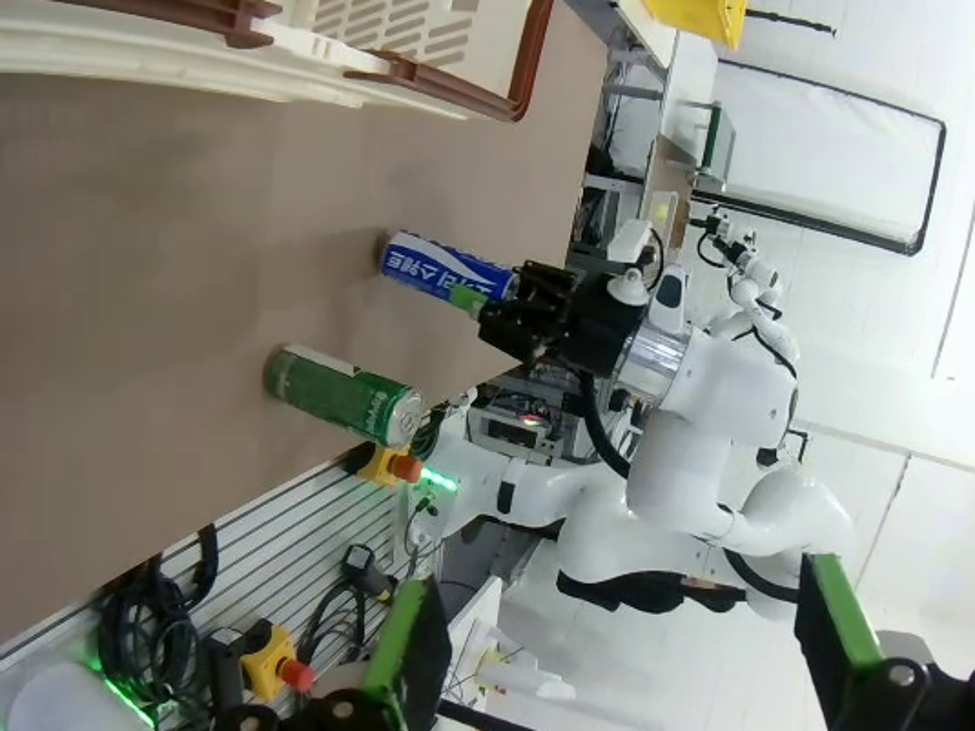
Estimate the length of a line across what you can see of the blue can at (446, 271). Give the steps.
True size ≈ 5.1 cm
Opposite edges: (437, 296), (455, 248)
Size in pixels = √((455 − 437)² + (296 − 248)²) = 51 px
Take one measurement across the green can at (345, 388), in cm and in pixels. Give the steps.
True size ≈ 4.7 cm
Opposite edges: (332, 421), (355, 367)
Size in pixels = √((355 − 332)² + (421 − 367)²) = 59 px
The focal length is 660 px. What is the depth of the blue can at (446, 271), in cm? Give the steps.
Depth = focal length × true size ÷ size in pixels = 660 × 5.1 ÷ 51 = 66.0 cm
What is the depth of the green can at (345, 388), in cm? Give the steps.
Depth = focal length × true size ÷ size in pixels = 660 × 4.7 ÷ 59 = 52.6 cm
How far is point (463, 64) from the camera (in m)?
0.376
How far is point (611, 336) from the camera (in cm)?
60.9
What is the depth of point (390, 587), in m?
1.106
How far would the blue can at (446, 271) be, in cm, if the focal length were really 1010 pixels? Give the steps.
Depth = focal length × true size ÷ size in pixels = 1010 × 5.1 ÷ 51 = 101.0 cm
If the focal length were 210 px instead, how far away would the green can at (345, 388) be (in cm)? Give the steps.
Depth = focal length × true size ÷ size in pixels = 210 × 4.7 ÷ 59 = 16.7 cm
